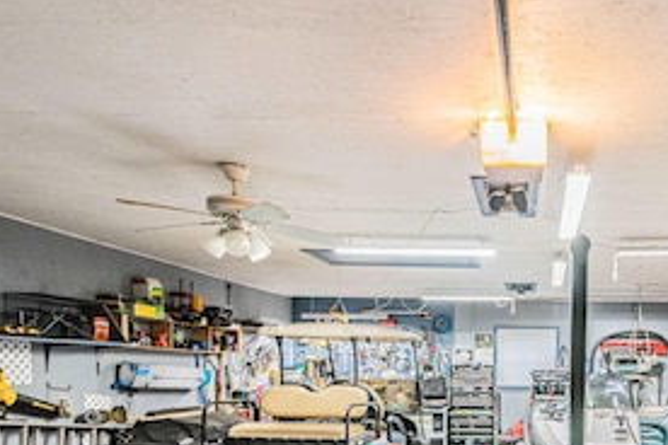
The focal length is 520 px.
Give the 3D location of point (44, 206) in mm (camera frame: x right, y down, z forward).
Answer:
(-1833, -13, 4451)

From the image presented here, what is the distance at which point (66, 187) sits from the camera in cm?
391

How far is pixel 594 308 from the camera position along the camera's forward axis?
26.9 feet

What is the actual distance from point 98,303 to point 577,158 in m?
4.26

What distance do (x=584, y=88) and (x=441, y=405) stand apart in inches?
253

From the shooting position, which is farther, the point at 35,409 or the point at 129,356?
the point at 129,356

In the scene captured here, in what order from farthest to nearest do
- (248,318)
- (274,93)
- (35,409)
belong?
1. (248,318)
2. (35,409)
3. (274,93)

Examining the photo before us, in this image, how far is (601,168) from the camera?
8.71 feet

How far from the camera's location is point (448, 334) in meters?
9.12

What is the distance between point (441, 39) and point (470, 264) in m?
4.12

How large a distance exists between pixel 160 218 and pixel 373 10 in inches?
126

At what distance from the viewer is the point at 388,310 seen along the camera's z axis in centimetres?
919

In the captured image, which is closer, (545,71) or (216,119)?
(545,71)

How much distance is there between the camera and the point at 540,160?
6.91ft

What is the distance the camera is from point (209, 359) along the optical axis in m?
6.61

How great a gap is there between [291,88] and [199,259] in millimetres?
4391

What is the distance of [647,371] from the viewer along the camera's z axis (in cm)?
702

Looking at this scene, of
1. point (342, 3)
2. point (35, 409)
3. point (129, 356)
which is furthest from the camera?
point (129, 356)

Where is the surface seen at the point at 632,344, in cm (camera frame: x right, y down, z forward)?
(518, 206, 776)

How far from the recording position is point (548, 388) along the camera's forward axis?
695 centimetres

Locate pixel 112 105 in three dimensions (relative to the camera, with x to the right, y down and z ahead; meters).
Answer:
(-0.80, -0.42, 2.61)

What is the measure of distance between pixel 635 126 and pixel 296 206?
90.8 inches

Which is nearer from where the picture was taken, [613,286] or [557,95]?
[557,95]
